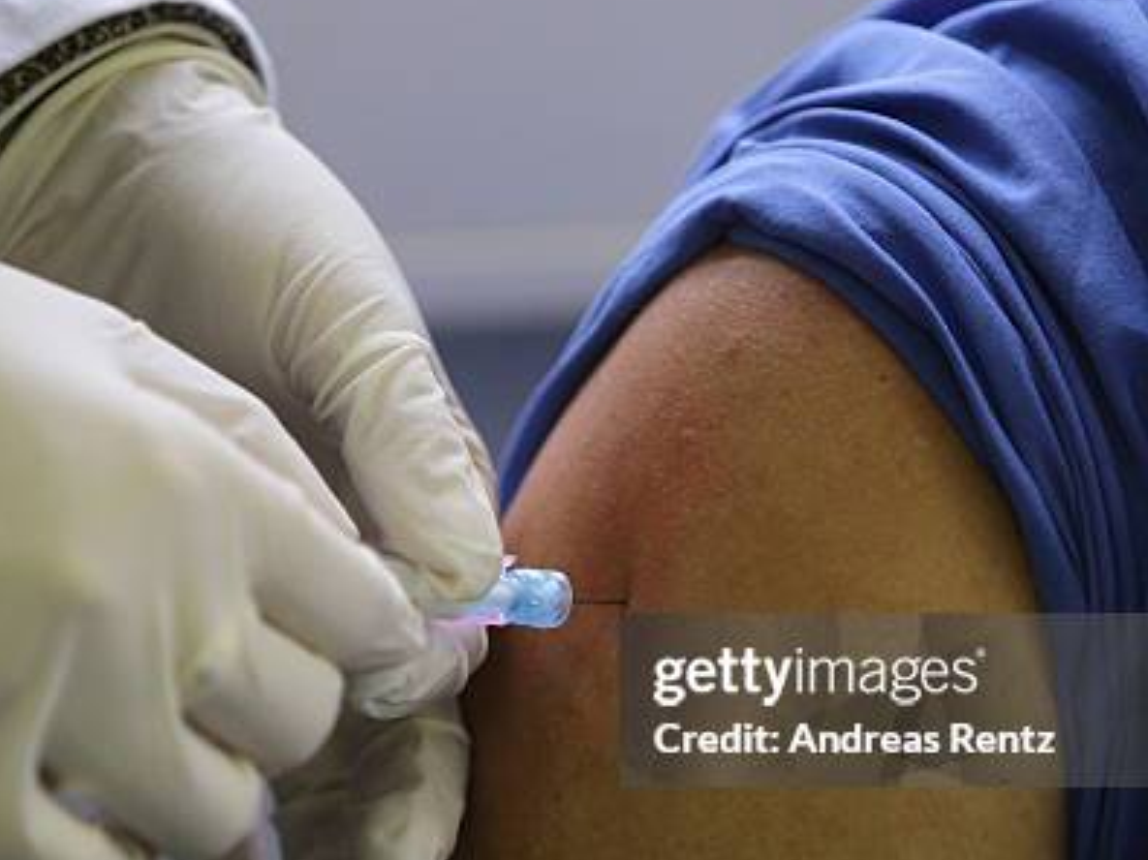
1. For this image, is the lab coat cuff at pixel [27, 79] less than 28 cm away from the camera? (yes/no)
no
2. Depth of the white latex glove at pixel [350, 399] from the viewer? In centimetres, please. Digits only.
66.1
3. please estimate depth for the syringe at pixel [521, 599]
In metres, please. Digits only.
0.633
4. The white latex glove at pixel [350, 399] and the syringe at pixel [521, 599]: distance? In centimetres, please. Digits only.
6.0
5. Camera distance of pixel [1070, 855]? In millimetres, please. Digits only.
614
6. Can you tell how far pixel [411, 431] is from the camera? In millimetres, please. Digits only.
647
